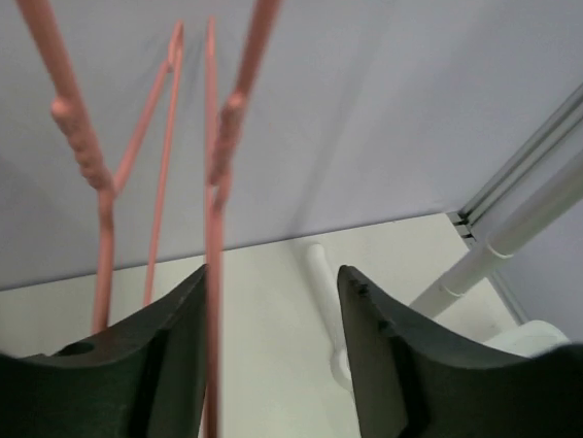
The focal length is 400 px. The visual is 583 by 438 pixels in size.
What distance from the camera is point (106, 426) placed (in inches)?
2.35

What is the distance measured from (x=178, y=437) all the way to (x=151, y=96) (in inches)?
11.62

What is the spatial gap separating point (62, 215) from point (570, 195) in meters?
0.44

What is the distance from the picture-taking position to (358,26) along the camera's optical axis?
1.150 feet

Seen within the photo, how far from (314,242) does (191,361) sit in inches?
20.43

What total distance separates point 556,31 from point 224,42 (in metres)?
0.38

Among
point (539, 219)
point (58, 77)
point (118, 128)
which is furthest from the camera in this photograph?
point (118, 128)

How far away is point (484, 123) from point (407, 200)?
17.1 centimetres

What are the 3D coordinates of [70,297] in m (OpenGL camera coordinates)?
(-0.278, -0.099, -0.497)

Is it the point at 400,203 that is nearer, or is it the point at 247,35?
the point at 247,35

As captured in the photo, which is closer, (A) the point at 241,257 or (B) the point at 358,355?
(B) the point at 358,355

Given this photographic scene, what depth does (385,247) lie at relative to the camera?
2.191 ft

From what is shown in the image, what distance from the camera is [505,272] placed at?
742 mm

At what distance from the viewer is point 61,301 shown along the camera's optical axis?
49.1cm

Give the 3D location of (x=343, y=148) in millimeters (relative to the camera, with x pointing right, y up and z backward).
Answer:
(63, 85, -491)

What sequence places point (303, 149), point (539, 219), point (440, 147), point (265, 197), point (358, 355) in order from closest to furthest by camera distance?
point (358, 355) < point (539, 219) < point (303, 149) < point (265, 197) < point (440, 147)

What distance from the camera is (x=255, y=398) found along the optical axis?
0.48m

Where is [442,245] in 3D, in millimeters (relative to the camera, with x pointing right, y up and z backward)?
(264, -47, -703)

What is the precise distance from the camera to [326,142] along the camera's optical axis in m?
0.47

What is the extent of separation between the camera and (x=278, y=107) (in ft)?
1.30

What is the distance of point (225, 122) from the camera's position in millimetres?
381

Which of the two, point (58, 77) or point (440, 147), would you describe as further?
point (440, 147)

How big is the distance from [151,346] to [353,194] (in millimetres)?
530
